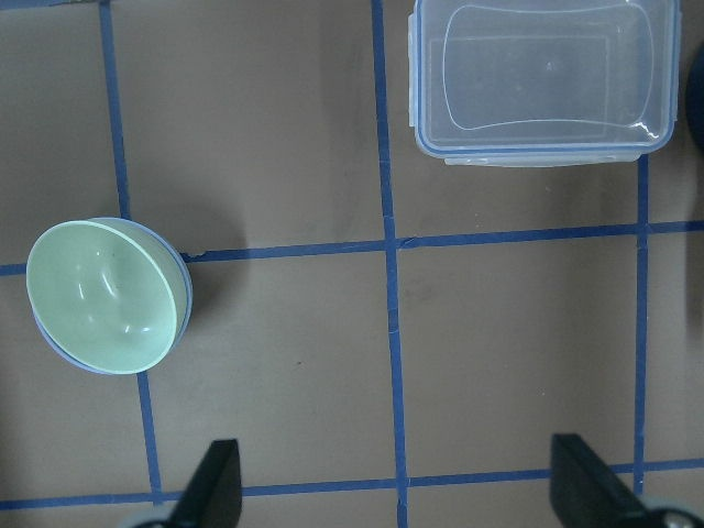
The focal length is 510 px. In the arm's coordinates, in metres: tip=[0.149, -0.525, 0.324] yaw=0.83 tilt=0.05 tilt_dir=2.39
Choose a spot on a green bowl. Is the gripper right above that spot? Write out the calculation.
Green bowl: pixel (108, 286)
Where the gripper would land: (368, 304)
Gap right in the image ~ -0.241 m
Gap up in the image ~ 0.022 m
Image right, in the arm's axes = (cos(yaw), sin(yaw)) = (cos(0.83), sin(0.83)) = (0.675, 0.738)
Image up, in the arm's axes = (-sin(yaw), cos(yaw)) = (-0.738, 0.675)
Move = gap right * image right + gap up * image up = -0.241 * (0.675, 0.738) + 0.022 * (-0.738, 0.675) = (-0.179, -0.163) m
New position = tip + move = (0.149, -0.525) + (-0.179, -0.163) = (-0.030, -0.688) m
Distance to move = sqrt((-0.179)**2 + (-0.163)**2) = 0.242 m
Lined up (within 0.02 m)? 0.242 >= 0.02, so no
